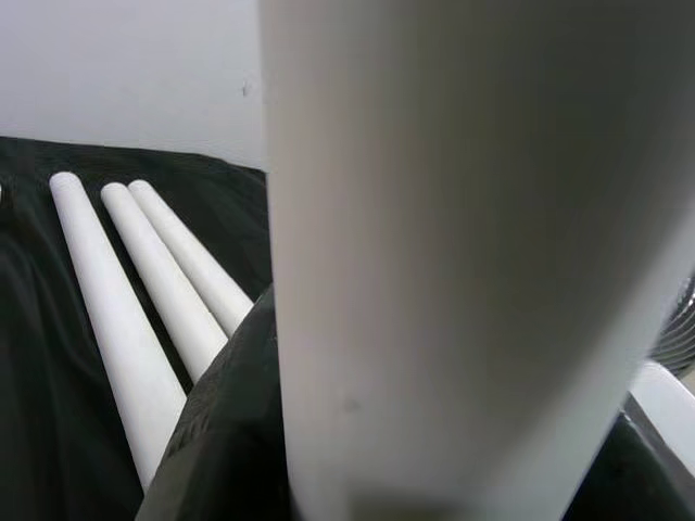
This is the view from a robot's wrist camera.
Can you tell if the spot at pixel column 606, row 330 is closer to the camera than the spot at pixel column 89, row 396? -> Yes
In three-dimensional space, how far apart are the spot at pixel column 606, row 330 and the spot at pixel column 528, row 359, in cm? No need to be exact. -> ~1 cm
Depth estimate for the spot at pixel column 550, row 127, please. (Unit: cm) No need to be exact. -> ~4 cm
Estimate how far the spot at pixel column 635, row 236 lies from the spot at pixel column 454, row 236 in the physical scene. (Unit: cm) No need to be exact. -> ~2 cm
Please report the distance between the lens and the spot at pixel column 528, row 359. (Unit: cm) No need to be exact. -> ~5 cm
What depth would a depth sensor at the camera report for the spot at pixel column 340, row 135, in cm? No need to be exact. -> ~5 cm
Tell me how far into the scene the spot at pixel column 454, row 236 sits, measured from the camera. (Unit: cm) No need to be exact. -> ~5 cm
